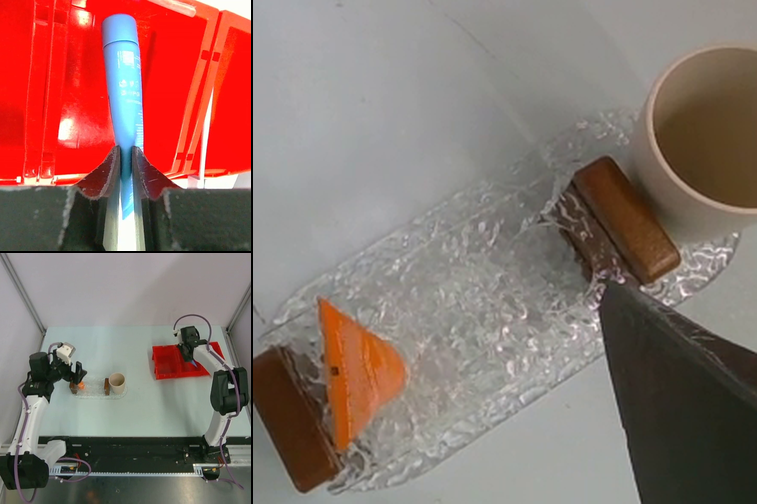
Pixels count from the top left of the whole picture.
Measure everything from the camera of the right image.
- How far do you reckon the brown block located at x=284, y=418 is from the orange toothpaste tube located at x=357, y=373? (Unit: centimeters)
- It's about 7.3 centimetres.
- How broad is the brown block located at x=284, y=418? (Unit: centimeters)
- It's about 2.2 centimetres across.
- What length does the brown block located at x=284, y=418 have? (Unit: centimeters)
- around 5.8 centimetres
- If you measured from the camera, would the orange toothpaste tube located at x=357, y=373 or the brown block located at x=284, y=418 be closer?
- Closer: the orange toothpaste tube
